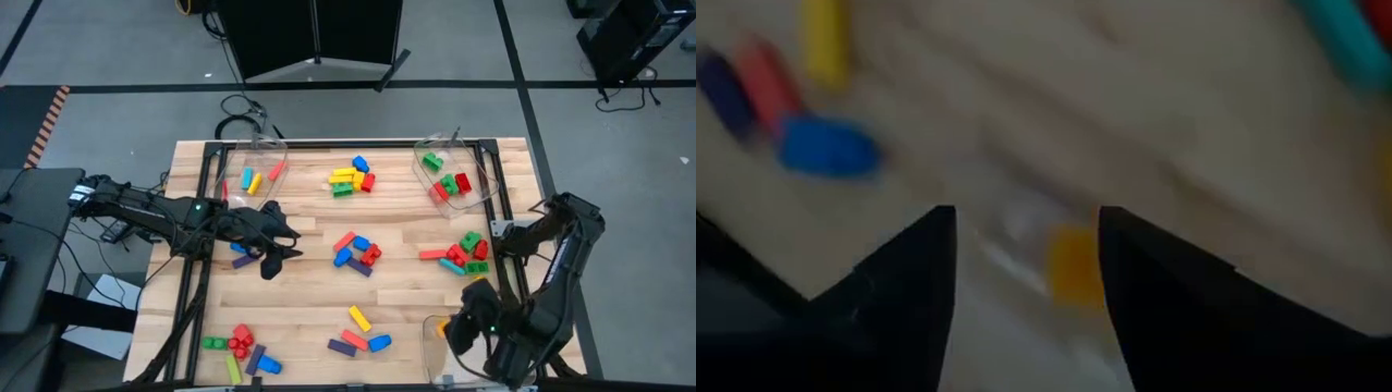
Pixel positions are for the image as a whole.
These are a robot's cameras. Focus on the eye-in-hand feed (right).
up or down, tool frame, gripper line to the orange block seen at (1075, 264), how far
Use cm.
Answer:
down 9.9 cm
The orange block seen at (1075, 264), left of the hand or right of it?
Answer:
right
How far from the camera would you say the orange block seen at (1075, 264) is in cm?
Answer:
approximately 26.5 cm
